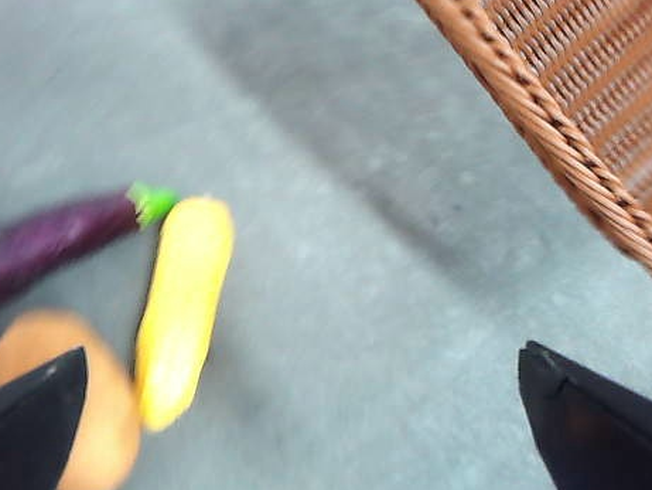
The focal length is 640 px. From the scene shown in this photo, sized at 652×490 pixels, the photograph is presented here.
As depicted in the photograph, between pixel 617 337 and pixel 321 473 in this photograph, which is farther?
pixel 617 337

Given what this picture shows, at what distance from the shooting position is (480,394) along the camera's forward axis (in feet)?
1.320

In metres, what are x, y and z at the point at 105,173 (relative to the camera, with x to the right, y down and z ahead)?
(-0.148, -0.048, 0.426)

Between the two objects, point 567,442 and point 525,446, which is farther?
point 525,446

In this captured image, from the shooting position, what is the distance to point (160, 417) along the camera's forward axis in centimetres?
33.0

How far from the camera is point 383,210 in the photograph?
1.507 feet

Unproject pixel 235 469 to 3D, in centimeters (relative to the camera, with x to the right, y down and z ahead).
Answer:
(-4.9, 12.1, 34.6)

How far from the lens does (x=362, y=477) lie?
0.359 meters

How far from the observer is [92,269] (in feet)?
1.274

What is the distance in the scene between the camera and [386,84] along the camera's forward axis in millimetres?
527

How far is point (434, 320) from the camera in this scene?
422 millimetres

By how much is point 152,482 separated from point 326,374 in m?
0.114

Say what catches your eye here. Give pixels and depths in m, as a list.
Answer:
- basket [606, 65]: 0.365 m
- corn [183, 306]: 0.349 m

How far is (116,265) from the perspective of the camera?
0.393 m

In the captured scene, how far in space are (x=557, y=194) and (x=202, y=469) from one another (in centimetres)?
33.3

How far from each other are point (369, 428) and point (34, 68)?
0.343m

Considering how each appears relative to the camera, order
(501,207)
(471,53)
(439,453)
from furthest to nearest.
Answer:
(501,207), (439,453), (471,53)

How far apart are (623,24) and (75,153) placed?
0.349 meters
